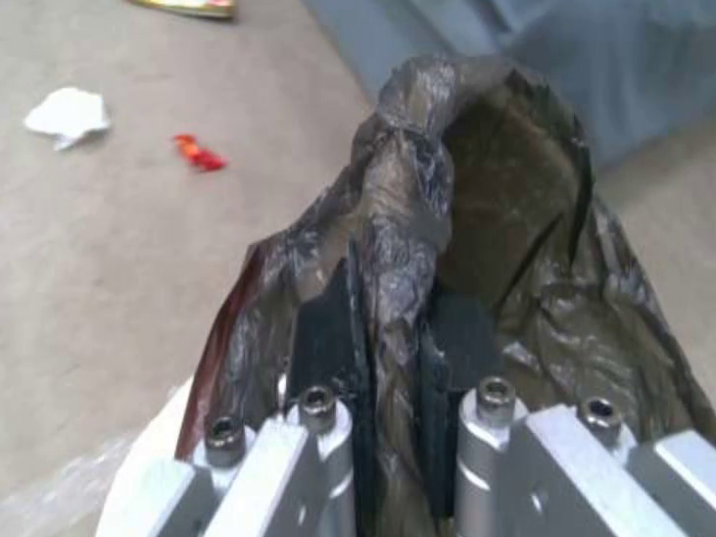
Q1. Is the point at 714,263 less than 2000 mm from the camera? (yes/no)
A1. yes

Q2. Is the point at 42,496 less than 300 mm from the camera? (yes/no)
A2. no

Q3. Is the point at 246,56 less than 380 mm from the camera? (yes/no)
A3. no

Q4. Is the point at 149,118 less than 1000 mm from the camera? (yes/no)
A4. yes

